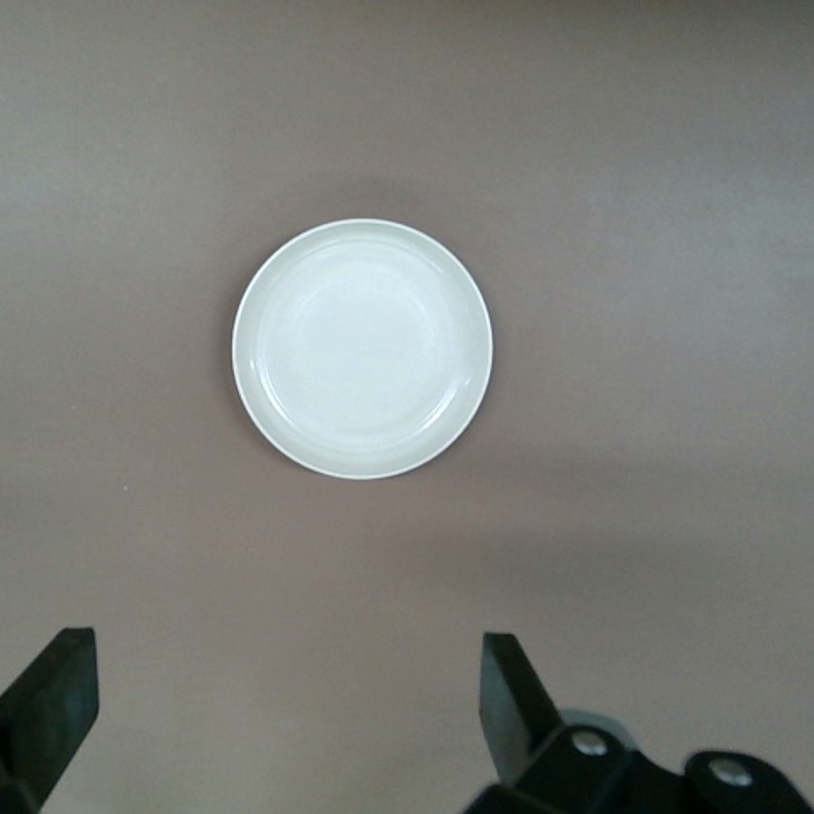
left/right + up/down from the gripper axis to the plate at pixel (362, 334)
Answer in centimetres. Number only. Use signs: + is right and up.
3.3, 7.7
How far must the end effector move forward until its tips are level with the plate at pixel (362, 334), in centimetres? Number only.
36.3
